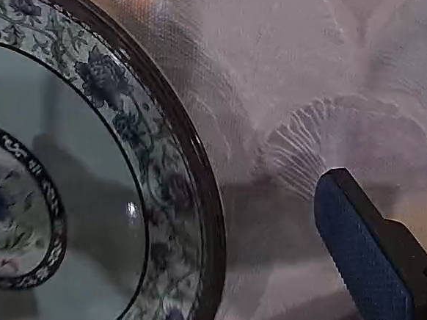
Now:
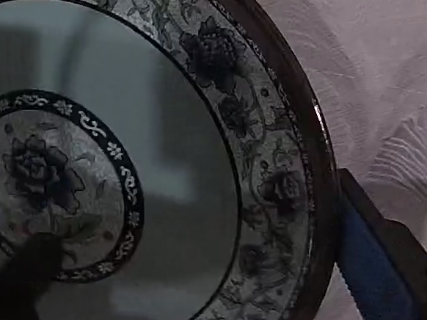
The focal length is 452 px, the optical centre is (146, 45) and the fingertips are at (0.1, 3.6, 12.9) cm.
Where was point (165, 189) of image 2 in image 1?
[80, 198]
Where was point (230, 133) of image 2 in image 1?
[125, 145]
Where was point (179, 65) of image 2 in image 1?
[77, 90]
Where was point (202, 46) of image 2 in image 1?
[92, 72]
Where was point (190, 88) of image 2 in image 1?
[88, 108]
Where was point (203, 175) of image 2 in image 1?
[109, 183]
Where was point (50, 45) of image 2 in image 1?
out of view
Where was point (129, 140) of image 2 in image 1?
[46, 158]
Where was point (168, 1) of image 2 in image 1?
[61, 36]
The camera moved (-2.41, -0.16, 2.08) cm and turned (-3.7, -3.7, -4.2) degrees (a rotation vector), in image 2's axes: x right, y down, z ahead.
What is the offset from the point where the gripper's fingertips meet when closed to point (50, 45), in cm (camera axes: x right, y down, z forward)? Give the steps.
Match in image 1: out of view, so can't triangulate
Estimated depth ≈ 12.6 cm
Right of the camera = (x − centre x) × depth / focal length = (50 − 146) × 12.6 / 452 = -2.7 cm
Down from the camera = (y − centre y) × depth / focal length = (45 − 45) × 12.6 / 452 = 0.0 cm
From the fingertips = (right, down, depth) − fingertips = (-2.7, 0.0, 12.6) − (0.1, 3.6, 12.9) = (-2.8, -3.6, -0.3) cm
Between the fingers? no
